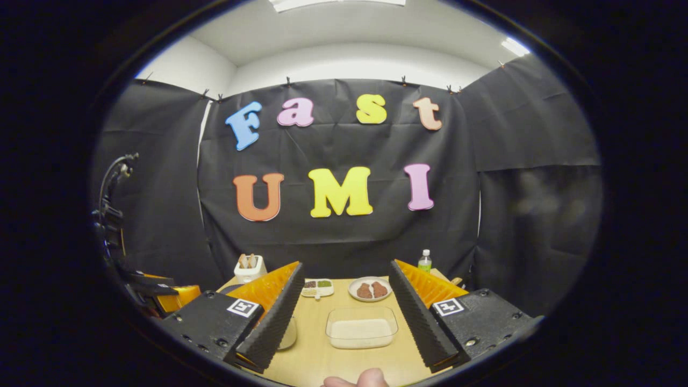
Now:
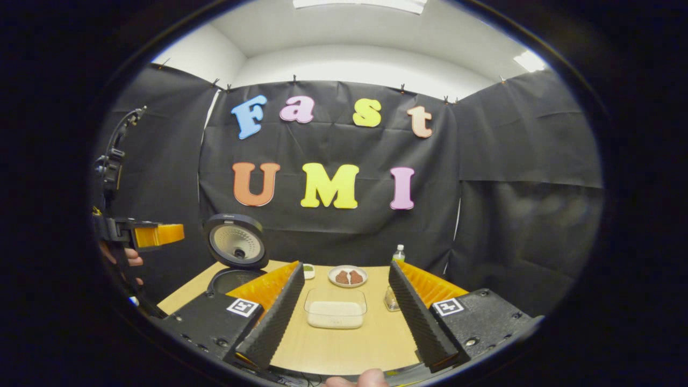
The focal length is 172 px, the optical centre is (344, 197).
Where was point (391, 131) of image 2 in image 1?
[399, 127]
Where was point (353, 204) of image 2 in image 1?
[368, 209]
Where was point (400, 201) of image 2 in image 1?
[419, 201]
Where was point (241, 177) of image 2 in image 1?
[243, 191]
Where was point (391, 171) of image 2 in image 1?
[405, 169]
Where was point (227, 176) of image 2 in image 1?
[229, 191]
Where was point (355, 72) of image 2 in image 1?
[350, 69]
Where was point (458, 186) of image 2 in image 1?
[477, 178]
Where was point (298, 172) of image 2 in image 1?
[304, 180]
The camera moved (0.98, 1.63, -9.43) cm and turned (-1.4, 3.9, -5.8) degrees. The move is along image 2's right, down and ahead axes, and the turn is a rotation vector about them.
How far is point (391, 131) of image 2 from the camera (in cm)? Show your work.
Match in image 1: (399, 127)
Lens distortion: too large to triangulate
Depth ≈ 107.3 cm
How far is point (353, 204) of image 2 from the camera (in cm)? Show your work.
Match in image 1: (368, 209)
Lens distortion: small
Without the rotation = (368, 209) rotated by (1.4, -3.9, 5.8) degrees = (355, 206)
Shift in x = 355 − 353 = 2 px, too small to triangulate
Depth ≈ 107.9 cm
